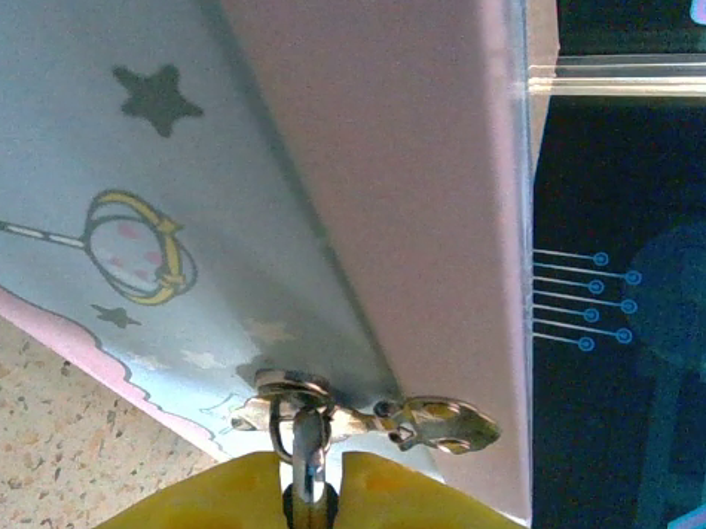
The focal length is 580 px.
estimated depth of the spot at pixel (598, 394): 28 in.
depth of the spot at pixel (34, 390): 5 in.
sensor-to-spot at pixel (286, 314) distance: 3 in.
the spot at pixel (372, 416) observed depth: 4 in.
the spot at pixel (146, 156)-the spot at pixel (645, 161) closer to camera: The spot at pixel (146, 156).
